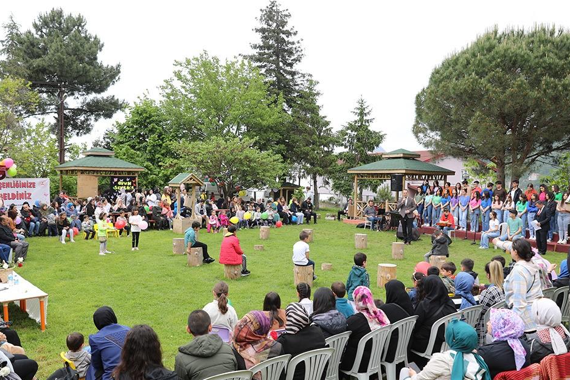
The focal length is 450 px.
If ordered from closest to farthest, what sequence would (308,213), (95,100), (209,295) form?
(209,295) → (308,213) → (95,100)

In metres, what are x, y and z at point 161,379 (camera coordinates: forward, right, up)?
(3.22, -0.90, -1.38)

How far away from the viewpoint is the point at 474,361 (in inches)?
143

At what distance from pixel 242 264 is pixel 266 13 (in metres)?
29.8

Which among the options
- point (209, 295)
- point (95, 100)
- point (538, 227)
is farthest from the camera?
point (95, 100)

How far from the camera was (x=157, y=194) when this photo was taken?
2294cm

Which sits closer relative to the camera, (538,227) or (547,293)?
(547,293)

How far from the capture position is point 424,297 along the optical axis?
17.3 ft

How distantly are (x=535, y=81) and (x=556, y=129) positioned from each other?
2493mm

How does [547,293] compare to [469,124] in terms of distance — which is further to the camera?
[469,124]

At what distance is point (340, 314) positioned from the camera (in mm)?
4698

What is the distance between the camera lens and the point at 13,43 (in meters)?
34.9

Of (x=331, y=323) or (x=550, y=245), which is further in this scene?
(x=550, y=245)

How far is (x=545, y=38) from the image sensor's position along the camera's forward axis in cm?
2387

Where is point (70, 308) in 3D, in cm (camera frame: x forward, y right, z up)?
(768, -375, -208)

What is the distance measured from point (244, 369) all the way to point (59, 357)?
3.31 metres

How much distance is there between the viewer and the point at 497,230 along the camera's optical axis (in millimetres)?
15085

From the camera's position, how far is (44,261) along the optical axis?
1181 centimetres

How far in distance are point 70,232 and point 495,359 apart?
47.7 feet

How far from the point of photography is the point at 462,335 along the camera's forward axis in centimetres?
355

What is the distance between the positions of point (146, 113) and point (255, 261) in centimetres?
2324

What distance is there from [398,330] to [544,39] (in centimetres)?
2403

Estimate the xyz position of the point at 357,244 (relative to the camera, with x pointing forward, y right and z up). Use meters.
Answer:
(15.26, 2.41, -1.81)
